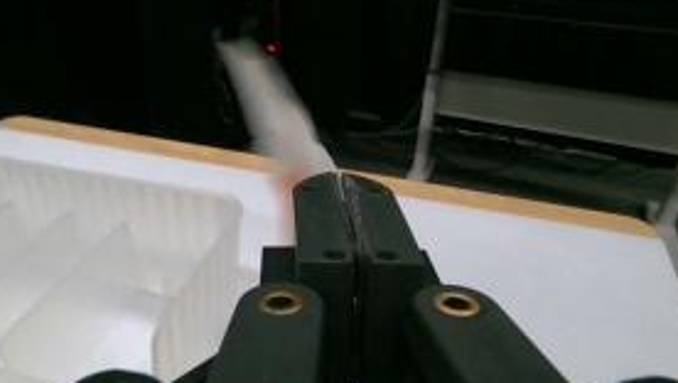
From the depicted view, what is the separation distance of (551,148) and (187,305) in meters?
2.04

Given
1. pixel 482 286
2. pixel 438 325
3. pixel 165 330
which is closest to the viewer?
pixel 438 325

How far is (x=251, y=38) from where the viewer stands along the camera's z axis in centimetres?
206.0

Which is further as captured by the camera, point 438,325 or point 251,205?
point 251,205

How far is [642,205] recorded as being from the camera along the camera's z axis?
1819 mm

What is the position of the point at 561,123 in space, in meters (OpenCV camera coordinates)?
(0.665, -0.204, 1.675)

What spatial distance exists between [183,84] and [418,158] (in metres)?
0.80

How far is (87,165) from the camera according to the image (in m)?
0.55

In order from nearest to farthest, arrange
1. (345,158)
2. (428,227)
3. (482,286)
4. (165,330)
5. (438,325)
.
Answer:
(438,325), (165,330), (482,286), (428,227), (345,158)

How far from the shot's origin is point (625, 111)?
1605 millimetres

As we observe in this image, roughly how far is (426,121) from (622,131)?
1.837 feet

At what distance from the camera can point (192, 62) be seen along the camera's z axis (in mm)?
1643

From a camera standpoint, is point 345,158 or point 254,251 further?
point 345,158

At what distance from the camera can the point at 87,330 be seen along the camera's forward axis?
1.095 feet

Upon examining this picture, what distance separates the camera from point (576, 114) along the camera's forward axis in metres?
1.65

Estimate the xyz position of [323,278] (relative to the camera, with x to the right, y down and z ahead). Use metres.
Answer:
(-0.003, 0.013, 0.080)

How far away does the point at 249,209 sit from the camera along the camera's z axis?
0.49m

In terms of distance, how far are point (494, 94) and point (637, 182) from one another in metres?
0.67

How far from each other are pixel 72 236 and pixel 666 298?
1.434 ft

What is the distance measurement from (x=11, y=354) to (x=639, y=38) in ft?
5.81

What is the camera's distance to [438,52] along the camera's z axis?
163.9 centimetres

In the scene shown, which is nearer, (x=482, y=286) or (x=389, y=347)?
(x=389, y=347)

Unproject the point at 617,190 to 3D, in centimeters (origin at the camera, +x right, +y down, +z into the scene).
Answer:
(93.9, -0.4, 189.4)
